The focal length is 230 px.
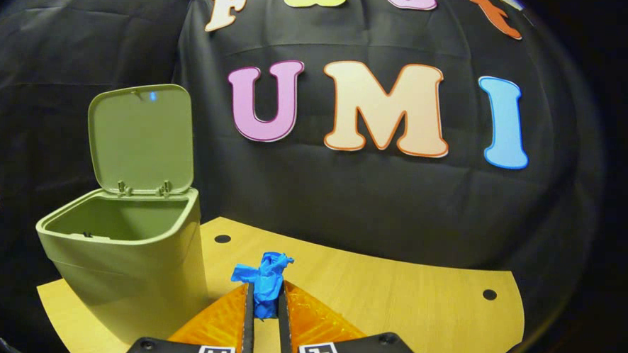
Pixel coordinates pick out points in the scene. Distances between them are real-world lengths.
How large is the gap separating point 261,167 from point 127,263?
2.116ft

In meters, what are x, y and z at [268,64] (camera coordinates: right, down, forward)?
(-0.127, -0.431, 0.699)

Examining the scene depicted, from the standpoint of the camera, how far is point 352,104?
2.082ft

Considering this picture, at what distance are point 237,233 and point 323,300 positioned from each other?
418mm

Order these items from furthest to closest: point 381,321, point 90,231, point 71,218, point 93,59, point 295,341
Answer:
point 93,59
point 381,321
point 90,231
point 71,218
point 295,341

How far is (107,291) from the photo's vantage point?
138 mm

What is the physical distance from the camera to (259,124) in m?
0.744

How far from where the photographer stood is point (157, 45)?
2.423 feet

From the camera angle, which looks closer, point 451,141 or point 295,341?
point 295,341

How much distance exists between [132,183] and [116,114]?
0.128 m

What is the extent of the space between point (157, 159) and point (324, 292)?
18.41 inches

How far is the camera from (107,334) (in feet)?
0.658

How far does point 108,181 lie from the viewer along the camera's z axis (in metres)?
0.266

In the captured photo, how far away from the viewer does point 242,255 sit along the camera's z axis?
60.2cm

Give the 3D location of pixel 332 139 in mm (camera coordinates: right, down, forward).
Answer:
(58, -120, 671)

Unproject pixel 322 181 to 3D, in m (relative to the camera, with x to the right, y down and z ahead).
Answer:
(0.028, 0.014, 0.701)

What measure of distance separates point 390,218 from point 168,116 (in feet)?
2.005

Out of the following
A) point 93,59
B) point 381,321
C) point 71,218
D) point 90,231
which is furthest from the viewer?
point 93,59

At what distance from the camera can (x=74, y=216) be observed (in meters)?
0.181

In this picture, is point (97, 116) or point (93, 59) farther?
point (93, 59)

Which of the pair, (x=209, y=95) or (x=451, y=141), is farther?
(x=209, y=95)

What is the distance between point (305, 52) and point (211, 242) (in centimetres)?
75.3

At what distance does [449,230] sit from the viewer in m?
0.585
